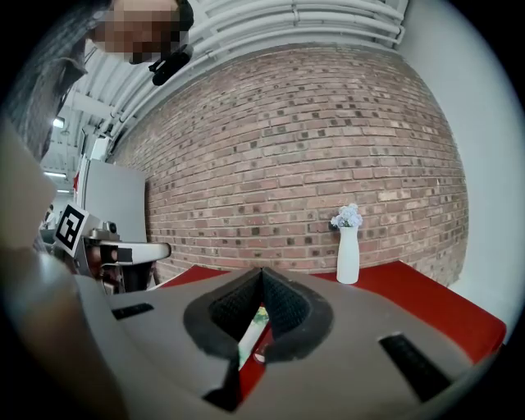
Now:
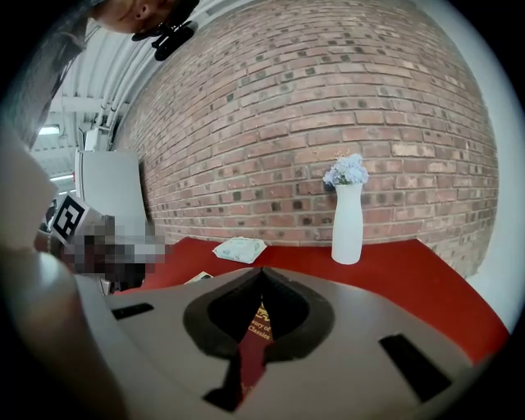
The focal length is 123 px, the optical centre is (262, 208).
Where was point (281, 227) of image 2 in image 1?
[294, 258]
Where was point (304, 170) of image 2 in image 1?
[314, 213]
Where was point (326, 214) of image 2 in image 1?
[331, 247]
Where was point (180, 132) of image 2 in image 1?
[199, 164]
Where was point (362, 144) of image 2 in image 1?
[357, 194]
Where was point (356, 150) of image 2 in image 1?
[352, 199]
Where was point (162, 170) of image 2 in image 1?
[173, 196]
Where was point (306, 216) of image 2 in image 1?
[315, 249]
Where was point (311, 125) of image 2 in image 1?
[320, 179]
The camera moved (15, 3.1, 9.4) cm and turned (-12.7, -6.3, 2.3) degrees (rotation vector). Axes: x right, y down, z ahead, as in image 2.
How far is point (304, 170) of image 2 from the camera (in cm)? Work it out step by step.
Same point in image 1: (314, 213)
Lens distortion: small
Without the rotation = (314, 213) rotated by (12.7, 6.3, -2.3) degrees = (332, 182)
Parallax in x = 332 - 304 = 28 px
Pixels from centre = 332 - 262 = 70 px
Depth = (focal length · move right - pixels from centre · move ahead) / parallax = (123 · 15 - 70 · 9.4) / 28 = (1845 - 658) / 28 = 1187 / 28 = 42.4 cm
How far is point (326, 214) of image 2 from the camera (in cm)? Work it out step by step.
Same point in image 1: (331, 247)
Lens distortion: too large to triangulate
Estimated depth ≈ 41.8 cm
